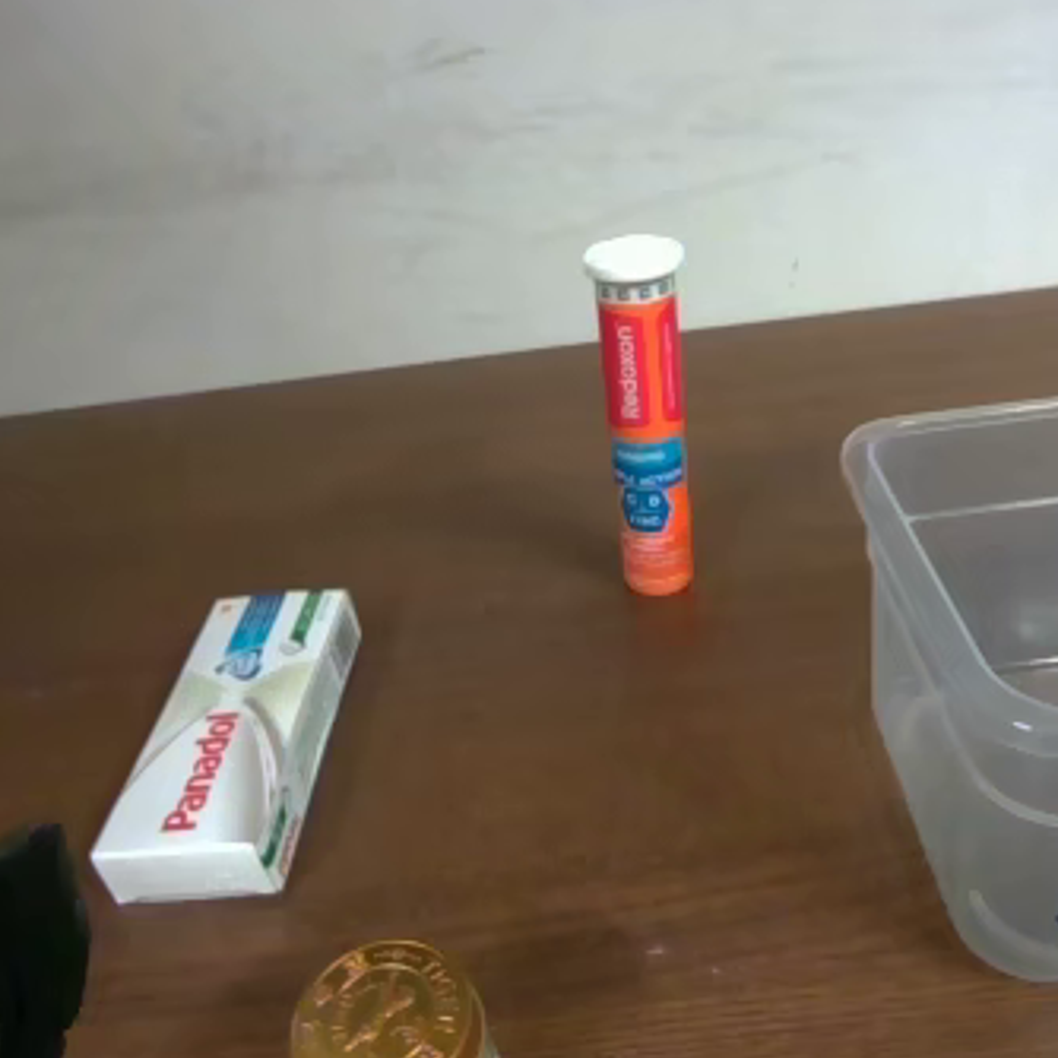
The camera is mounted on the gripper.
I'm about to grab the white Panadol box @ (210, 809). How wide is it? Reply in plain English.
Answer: That'd be about 54 mm.
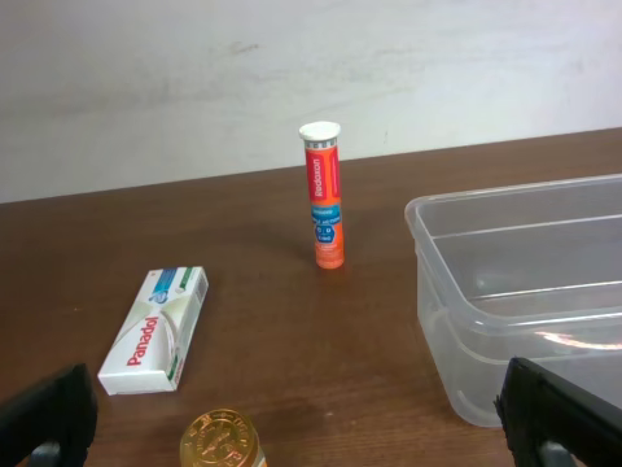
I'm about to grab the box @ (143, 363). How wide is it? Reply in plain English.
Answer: That'd be about 54 mm.
